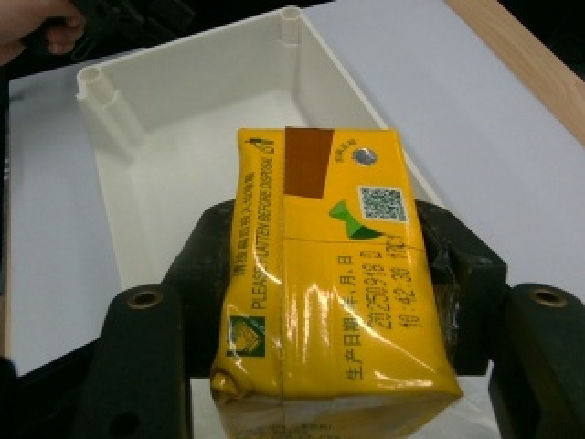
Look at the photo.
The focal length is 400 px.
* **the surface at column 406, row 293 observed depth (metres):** 0.077
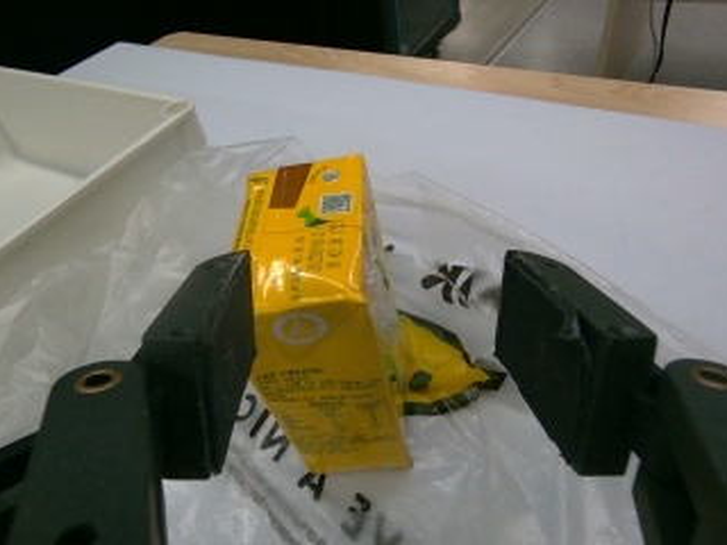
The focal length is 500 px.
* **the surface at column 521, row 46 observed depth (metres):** 1.671
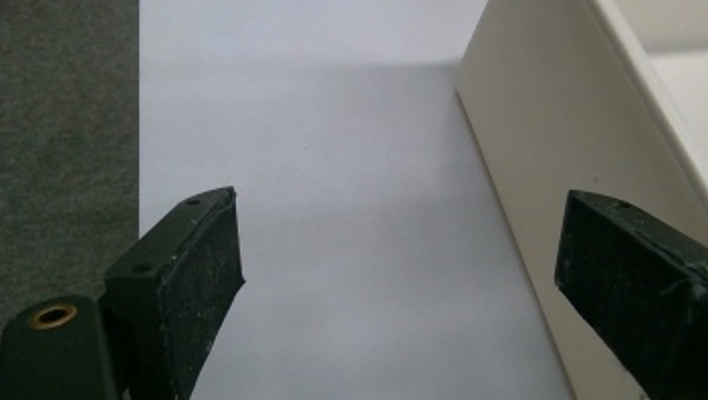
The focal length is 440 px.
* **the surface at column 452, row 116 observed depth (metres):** 0.188
